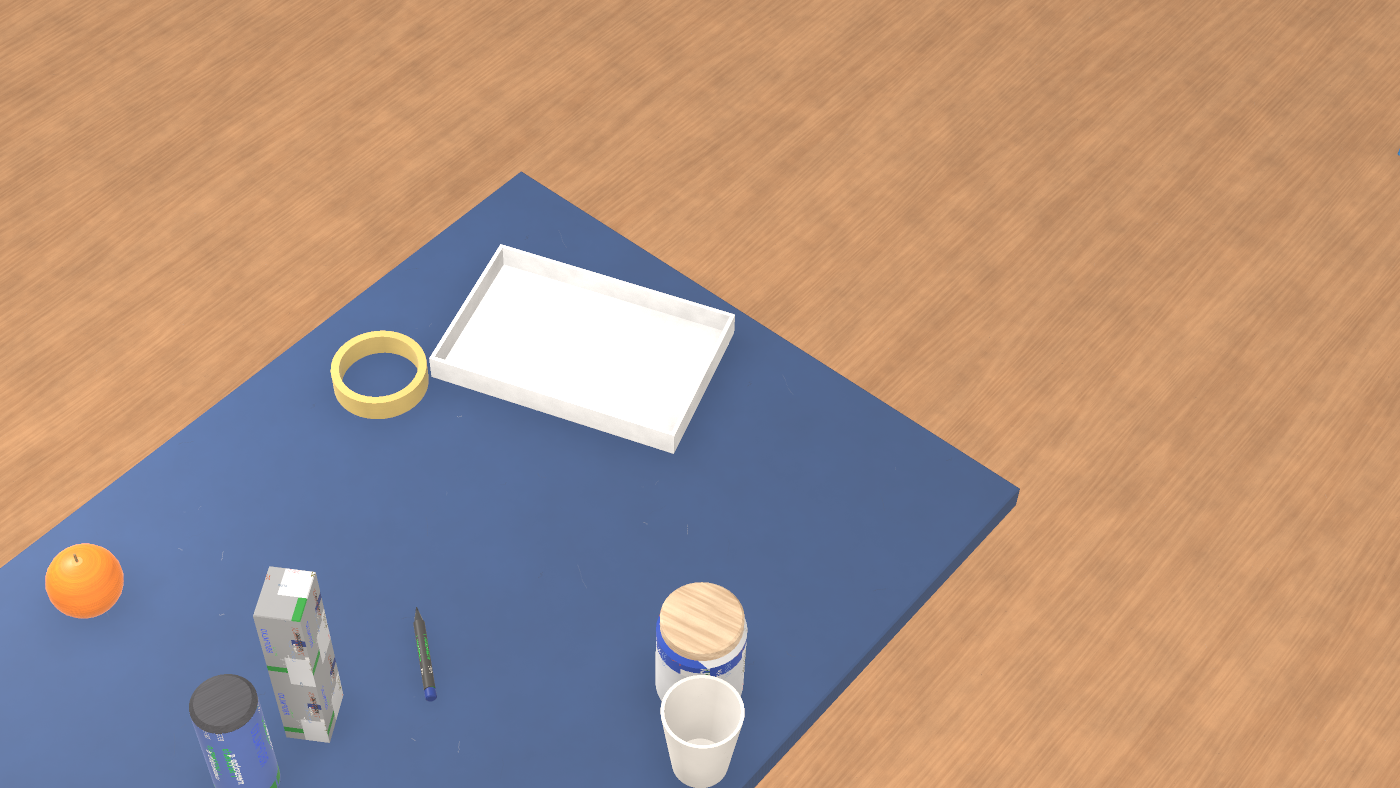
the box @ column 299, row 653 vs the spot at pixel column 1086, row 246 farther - the spot at pixel column 1086, row 246
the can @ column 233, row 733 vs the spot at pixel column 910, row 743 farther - the spot at pixel column 910, row 743
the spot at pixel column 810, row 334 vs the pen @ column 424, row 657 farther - the spot at pixel column 810, row 334
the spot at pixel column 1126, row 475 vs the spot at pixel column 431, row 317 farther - the spot at pixel column 1126, row 475
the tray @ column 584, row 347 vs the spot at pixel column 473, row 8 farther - the spot at pixel column 473, row 8
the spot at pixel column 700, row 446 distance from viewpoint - 187 cm
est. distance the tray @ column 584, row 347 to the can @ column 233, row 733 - 58 cm
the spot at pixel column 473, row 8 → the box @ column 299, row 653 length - 205 cm
